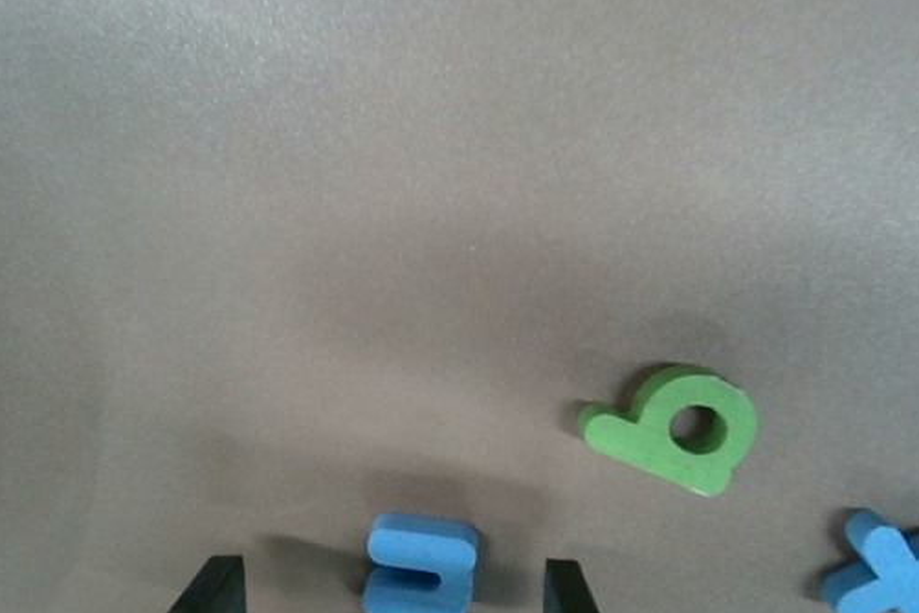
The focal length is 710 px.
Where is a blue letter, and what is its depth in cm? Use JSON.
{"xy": [422, 591], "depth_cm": 15.9}
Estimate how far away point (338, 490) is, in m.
0.162
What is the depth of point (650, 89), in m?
0.136
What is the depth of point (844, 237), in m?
0.141
